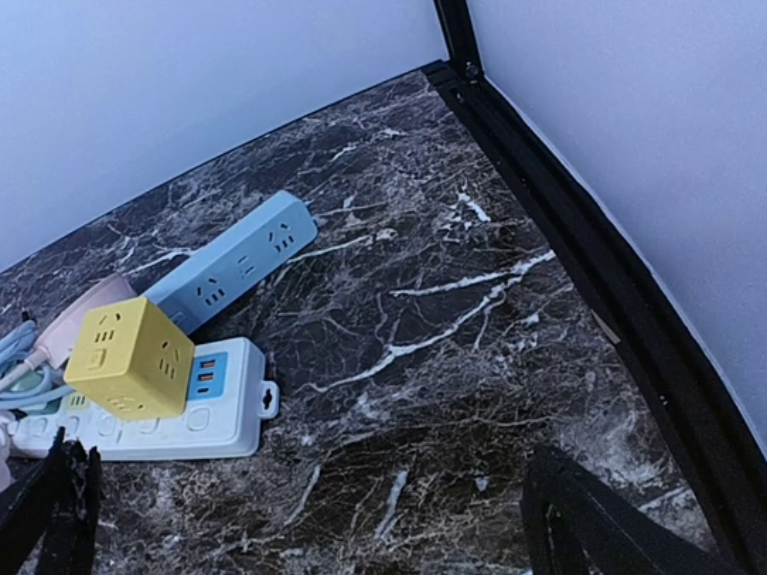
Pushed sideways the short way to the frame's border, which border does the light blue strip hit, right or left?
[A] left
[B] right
A
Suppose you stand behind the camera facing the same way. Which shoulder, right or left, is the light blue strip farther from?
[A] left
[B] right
B
